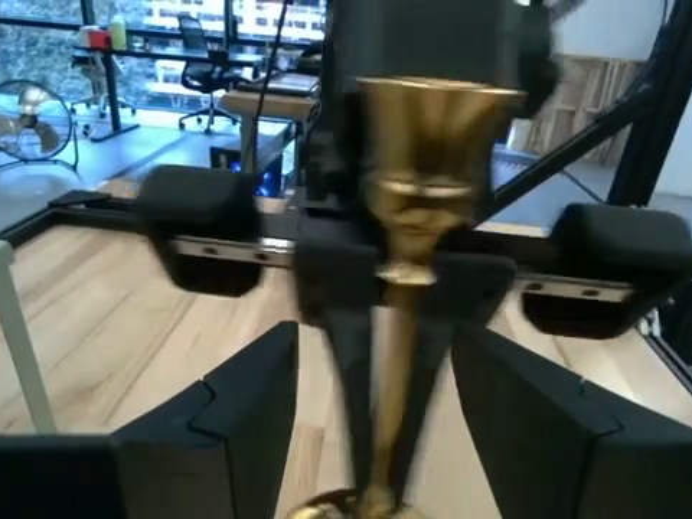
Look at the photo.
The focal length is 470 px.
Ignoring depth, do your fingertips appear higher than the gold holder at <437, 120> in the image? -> No.
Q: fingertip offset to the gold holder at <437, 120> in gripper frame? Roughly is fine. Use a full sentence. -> For the jaws to reach the gold holder at <437, 120>, they need to travel 2 centimeters right, 5 centimeters up and 3 centimeters forward.
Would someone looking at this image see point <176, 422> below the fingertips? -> Yes.
